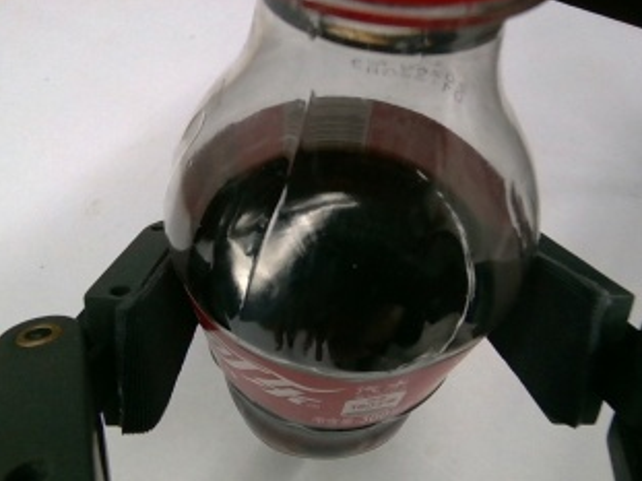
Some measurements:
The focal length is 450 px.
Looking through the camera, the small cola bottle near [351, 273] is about 69 mm away.
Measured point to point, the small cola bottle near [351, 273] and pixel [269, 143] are 24 mm apart.
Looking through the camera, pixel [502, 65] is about 337 mm away.
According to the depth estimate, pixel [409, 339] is 73 mm from the camera.
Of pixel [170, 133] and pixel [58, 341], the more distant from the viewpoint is pixel [170, 133].
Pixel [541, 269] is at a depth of 88 mm.
